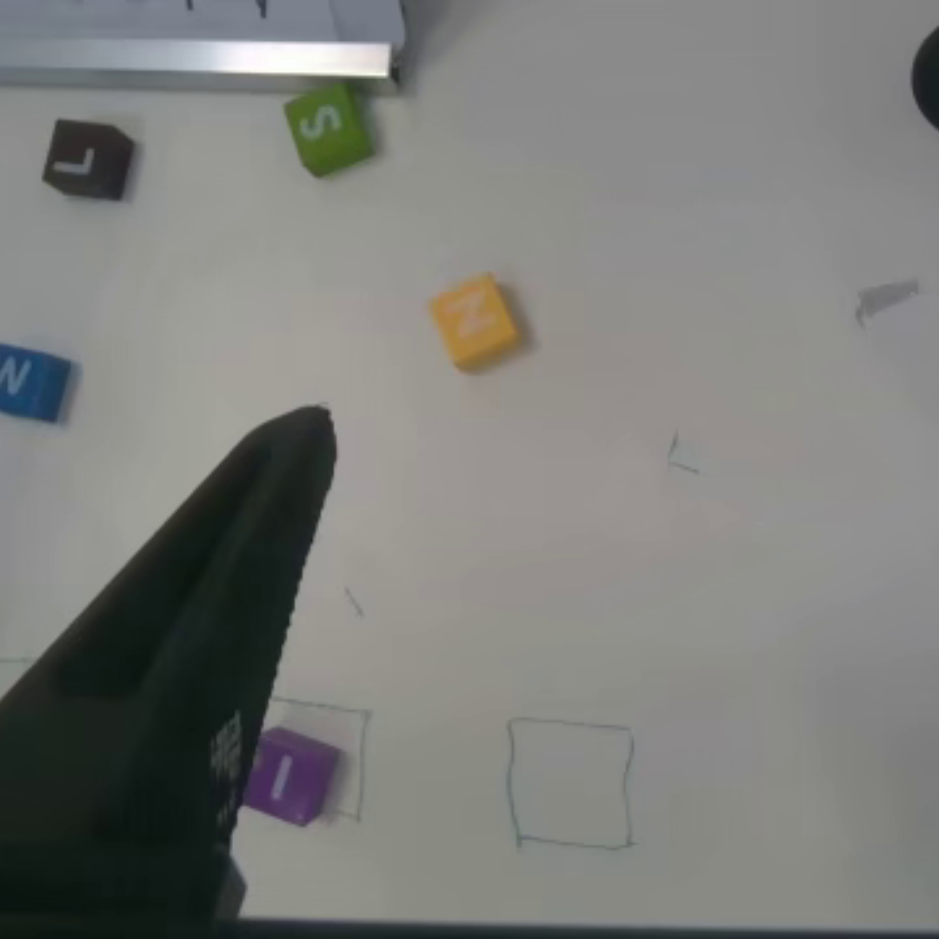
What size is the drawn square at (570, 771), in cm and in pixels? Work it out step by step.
Real size ≈ 4.8 cm
Edges: (568, 845), (572, 722)
Size in the image = sqrt((572 - 568)^2 + (845 - 722)^2) = 123 px
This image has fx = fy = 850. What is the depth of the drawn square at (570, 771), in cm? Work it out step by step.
Distance from the camera = focal length * real size / size in the image = 850 * 4.8 / 123 = 33.2 cm
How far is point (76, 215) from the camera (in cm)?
38.7
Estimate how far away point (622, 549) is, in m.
0.345
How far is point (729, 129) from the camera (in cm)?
35.9
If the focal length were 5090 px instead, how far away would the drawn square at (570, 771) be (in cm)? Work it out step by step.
Distance from the camera = focal length * real size / size in the image = 5090 * 4.8 / 123 = 198.6 cm
